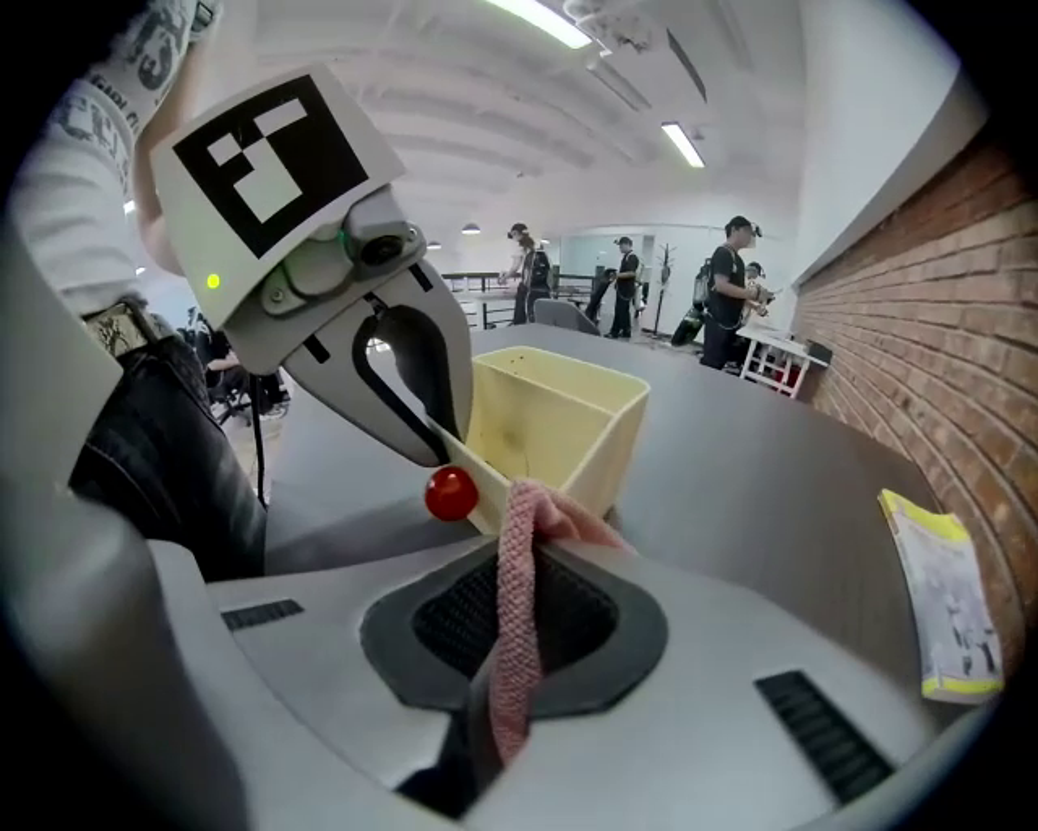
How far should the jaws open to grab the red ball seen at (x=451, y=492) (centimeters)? 2.9 centimeters
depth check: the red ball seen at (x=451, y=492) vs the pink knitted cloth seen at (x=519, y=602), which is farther the red ball
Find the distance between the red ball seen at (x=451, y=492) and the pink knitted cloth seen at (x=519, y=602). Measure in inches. 2.5 inches
